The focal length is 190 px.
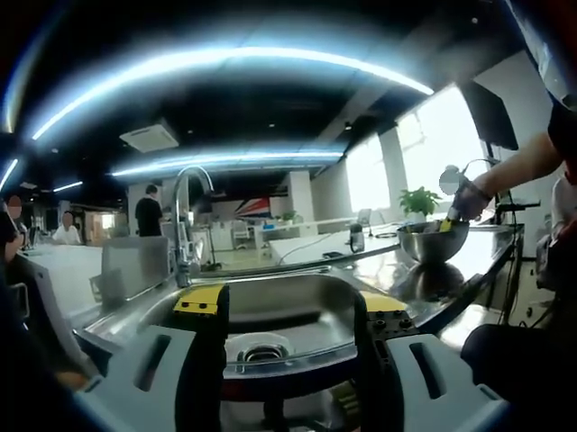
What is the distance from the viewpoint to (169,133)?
2372 millimetres

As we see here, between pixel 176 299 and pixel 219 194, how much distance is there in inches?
185.46

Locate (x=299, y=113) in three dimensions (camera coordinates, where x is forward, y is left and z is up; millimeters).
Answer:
(2735, -79, 1583)

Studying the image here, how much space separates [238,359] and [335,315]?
9.91 inches

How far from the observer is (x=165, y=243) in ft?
2.40

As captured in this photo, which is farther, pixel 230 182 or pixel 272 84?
pixel 230 182

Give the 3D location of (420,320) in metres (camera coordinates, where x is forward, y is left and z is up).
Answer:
(0.172, -0.158, -0.135)

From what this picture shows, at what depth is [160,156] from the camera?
3.07 m

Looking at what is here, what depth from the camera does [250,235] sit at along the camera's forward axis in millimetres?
4737

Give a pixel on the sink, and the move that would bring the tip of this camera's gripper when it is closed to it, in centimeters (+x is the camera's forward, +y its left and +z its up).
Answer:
(270, 310), offset (32.6, 6.0, -20.4)

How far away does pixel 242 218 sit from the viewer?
4.74m

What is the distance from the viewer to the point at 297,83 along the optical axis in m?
2.05

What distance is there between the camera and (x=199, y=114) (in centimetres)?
238.0

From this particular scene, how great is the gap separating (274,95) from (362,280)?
8.652 ft

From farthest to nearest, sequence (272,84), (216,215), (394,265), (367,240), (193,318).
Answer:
(216,215) → (272,84) → (367,240) → (394,265) → (193,318)

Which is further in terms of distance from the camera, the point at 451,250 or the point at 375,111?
the point at 375,111

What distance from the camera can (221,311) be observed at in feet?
0.27

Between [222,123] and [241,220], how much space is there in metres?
2.60
